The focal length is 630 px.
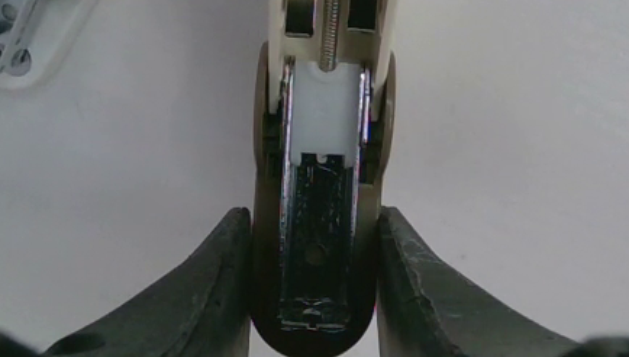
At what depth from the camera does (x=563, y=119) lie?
0.476ft

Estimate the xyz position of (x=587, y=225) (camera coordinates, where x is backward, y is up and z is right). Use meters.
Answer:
(-0.156, -0.012, 0.068)

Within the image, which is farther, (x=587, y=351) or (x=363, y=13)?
(x=363, y=13)

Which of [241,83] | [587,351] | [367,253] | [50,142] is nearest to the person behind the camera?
[587,351]

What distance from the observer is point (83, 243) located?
7.59 inches

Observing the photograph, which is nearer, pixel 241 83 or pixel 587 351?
pixel 587 351

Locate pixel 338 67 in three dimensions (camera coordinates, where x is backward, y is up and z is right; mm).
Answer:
(-116, 21, 4)

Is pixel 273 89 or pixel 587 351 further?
pixel 273 89

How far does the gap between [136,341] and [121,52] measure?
0.348 feet

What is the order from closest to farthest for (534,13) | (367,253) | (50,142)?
(367,253) < (534,13) < (50,142)

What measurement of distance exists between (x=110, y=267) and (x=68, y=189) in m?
0.03

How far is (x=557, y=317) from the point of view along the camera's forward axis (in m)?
0.17

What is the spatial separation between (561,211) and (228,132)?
0.287ft

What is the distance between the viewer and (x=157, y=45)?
15.9 cm

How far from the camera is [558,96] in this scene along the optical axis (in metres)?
0.14

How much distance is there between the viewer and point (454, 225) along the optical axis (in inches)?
6.43

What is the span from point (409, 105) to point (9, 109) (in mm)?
113

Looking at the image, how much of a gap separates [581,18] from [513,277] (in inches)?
2.73

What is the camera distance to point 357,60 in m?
0.12

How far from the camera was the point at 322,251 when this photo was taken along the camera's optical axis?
0.13 meters

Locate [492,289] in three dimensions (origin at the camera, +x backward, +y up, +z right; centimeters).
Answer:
(-16.9, -3.0, 4.8)

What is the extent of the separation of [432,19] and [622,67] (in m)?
0.04

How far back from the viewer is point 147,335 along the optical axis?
77 mm
